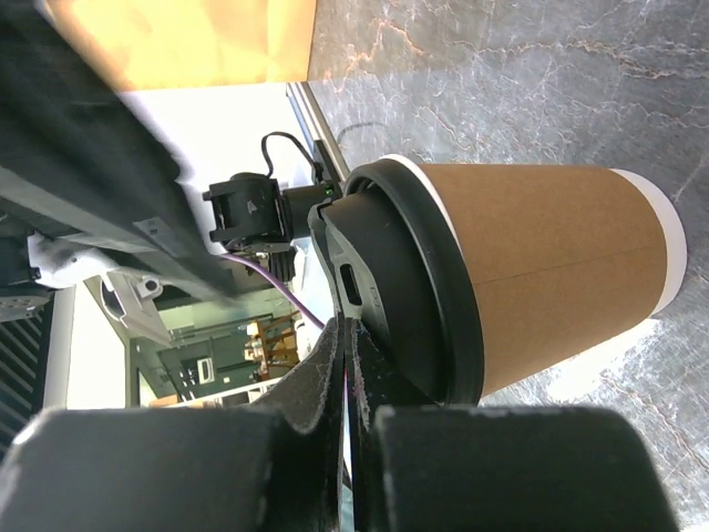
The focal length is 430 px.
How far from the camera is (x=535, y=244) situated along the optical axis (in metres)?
0.118

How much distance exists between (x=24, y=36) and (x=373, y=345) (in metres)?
0.148

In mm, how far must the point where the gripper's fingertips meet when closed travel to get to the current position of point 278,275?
827

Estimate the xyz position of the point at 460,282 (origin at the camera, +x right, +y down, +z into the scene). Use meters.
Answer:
(0.026, 0.004, 0.106)

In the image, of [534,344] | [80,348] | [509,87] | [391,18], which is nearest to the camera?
[534,344]

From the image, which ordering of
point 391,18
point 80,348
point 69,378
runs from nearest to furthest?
point 391,18 → point 69,378 → point 80,348

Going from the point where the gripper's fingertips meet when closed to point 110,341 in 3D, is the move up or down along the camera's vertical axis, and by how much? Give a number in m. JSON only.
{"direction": "down", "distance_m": 0.867}

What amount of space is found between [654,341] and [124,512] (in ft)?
0.609

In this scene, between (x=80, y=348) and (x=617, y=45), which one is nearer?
(x=617, y=45)

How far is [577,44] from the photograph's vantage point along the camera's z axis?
16.9 cm

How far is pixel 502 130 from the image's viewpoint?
0.729 ft

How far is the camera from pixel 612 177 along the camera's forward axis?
0.482ft

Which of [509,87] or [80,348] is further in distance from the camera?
[80,348]

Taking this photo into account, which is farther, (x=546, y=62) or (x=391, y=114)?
(x=391, y=114)

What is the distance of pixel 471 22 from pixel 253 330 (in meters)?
5.358

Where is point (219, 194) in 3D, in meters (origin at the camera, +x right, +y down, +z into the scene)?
(-0.147, -0.081, 0.481)

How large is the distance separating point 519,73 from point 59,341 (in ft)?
17.103

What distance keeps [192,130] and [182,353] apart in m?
4.920

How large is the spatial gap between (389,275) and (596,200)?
0.246 feet

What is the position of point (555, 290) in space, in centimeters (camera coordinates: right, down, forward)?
(5.6, 0.7, 11.8)

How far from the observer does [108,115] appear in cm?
15.8

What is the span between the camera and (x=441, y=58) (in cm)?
26.4

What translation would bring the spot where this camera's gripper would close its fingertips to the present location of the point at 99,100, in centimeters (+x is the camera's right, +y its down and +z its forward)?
(-9.0, -8.1, 0.7)

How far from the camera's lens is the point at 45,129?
14.3cm

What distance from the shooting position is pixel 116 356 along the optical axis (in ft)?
16.790

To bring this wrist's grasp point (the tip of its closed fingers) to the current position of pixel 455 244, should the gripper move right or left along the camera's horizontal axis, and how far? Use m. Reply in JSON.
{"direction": "right", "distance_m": 0.028}

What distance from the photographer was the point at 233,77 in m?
0.553
